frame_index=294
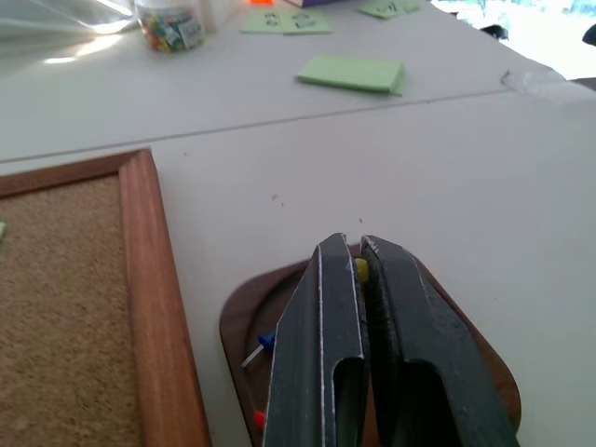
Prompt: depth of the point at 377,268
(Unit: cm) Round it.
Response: 8 centimetres

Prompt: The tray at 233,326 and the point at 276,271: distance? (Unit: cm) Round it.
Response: 3 centimetres

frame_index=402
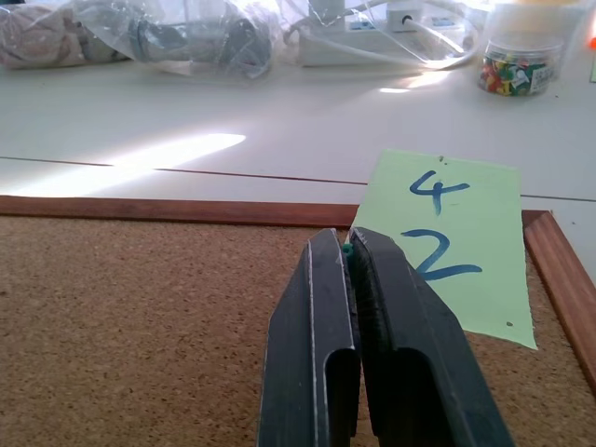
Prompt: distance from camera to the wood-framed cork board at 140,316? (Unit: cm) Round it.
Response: 16 centimetres

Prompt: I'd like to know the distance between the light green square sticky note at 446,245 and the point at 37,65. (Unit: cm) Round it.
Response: 60 centimetres

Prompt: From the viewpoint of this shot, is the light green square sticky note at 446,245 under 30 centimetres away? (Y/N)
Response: Y

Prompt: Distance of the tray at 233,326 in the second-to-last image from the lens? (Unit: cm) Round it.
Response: 14 centimetres

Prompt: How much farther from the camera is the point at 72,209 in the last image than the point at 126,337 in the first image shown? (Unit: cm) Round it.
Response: 8 centimetres

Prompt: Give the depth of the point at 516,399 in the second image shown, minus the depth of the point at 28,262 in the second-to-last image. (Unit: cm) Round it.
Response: -4 centimetres

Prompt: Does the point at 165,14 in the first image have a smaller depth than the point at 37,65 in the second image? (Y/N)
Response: Y

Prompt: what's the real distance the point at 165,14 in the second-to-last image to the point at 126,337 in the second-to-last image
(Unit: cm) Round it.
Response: 33 centimetres

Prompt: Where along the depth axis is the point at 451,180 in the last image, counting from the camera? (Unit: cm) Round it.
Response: 18 centimetres

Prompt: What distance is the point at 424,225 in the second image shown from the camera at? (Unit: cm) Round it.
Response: 15 centimetres

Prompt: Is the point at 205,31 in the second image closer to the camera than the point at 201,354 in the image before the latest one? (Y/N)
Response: N

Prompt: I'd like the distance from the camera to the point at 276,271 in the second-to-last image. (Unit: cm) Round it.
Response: 16 centimetres

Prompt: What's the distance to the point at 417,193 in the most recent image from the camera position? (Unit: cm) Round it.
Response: 17 centimetres

